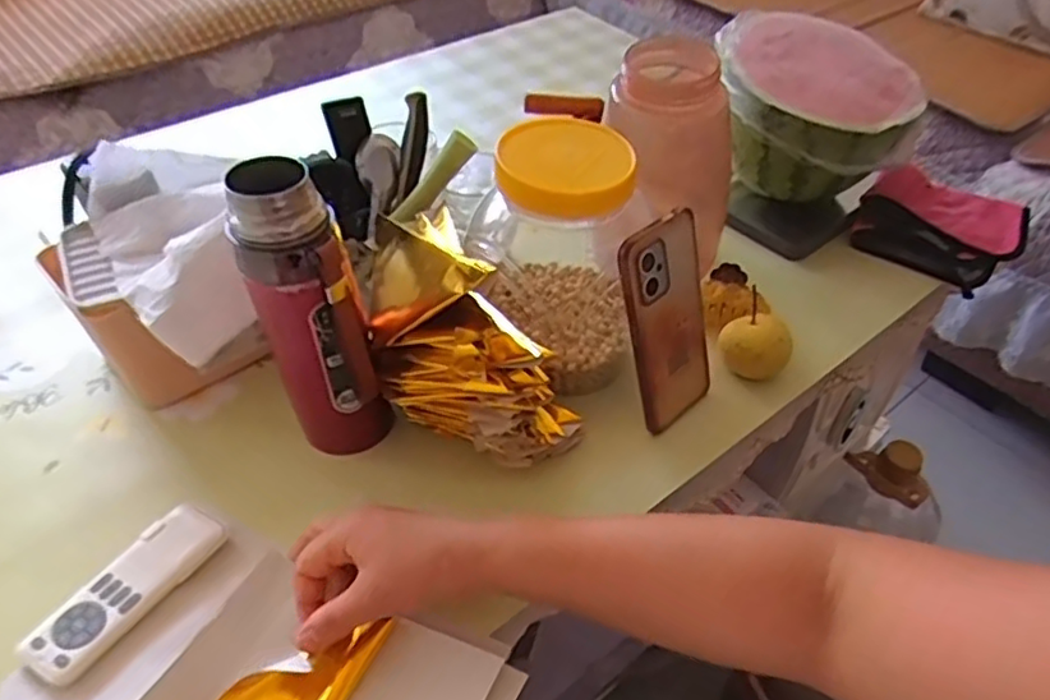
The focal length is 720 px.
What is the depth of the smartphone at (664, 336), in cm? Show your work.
Opposite edges: (655, 221), (677, 420)
True size across the view ~ 15.2 cm
Size in pixels = sqrt((677 - 655)**2 + (420 - 221)**2) = 200 px
Distance = focal length * true size / size in pixels = 720 * 15.2 / 200 = 54.7 cm
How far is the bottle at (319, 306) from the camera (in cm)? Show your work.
Opposite edges: (255, 157), (360, 451)
True size across the view ~ 21.0 cm
Size in pixels = sqrt((360 - 255)**2 + (451 - 157)**2) = 312 px
Distance = focal length * true size / size in pixels = 720 * 21.0 / 312 = 48.5 cm
